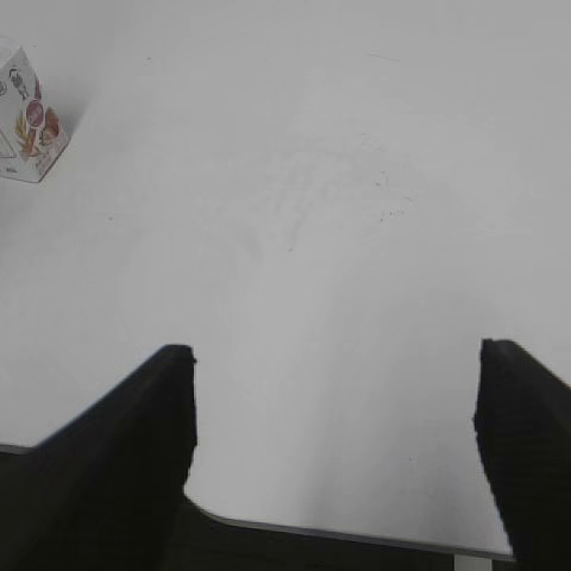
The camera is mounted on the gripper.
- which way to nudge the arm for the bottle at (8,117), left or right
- Left
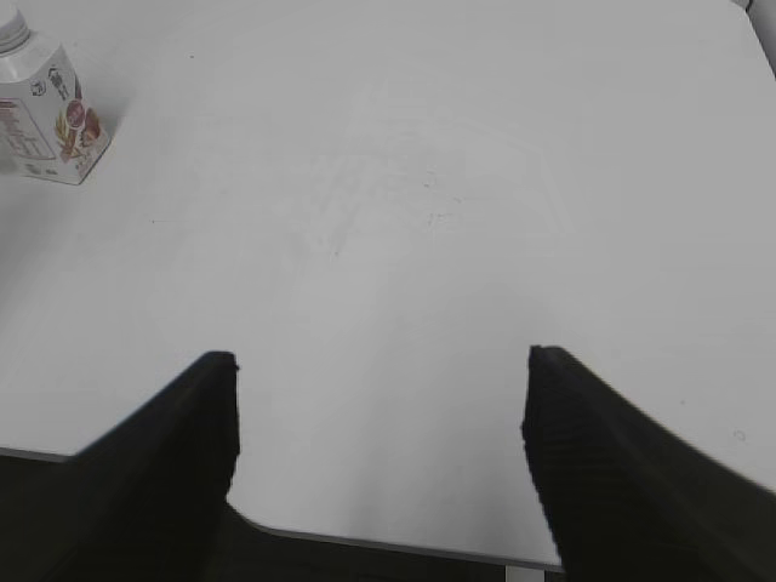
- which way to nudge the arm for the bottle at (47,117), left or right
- Left
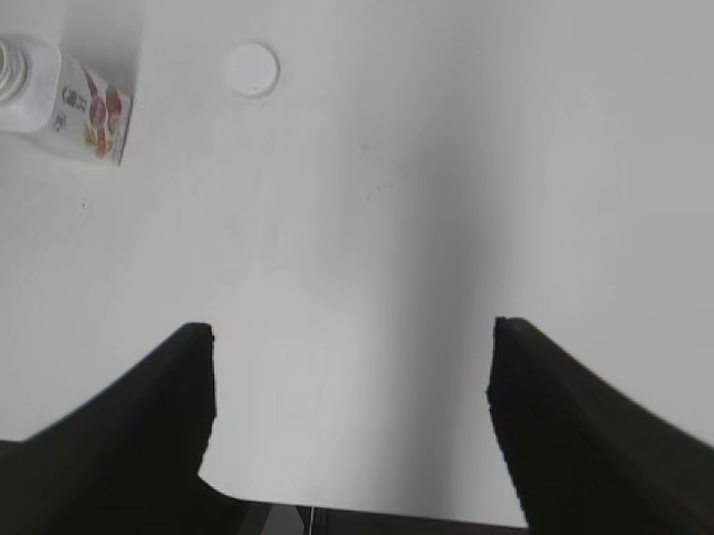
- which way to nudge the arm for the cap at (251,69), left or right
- Left
